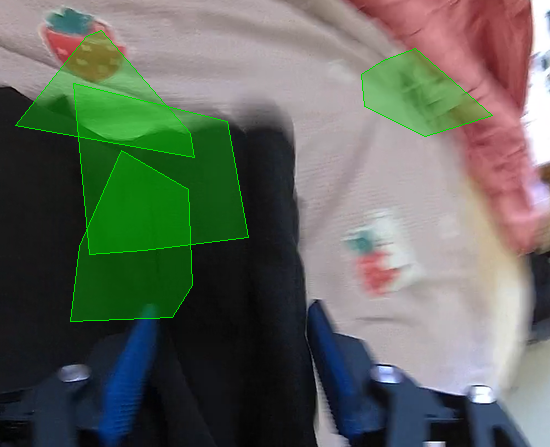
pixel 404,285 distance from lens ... 31cm
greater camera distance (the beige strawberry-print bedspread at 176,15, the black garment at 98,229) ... the beige strawberry-print bedspread
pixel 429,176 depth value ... 45cm
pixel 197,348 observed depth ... 12cm
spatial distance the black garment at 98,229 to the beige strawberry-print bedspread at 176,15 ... 18cm
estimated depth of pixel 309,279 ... 24cm
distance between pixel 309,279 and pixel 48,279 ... 18cm
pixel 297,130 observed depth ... 28cm
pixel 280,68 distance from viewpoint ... 28cm
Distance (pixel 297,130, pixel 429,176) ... 27cm
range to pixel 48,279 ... 12cm
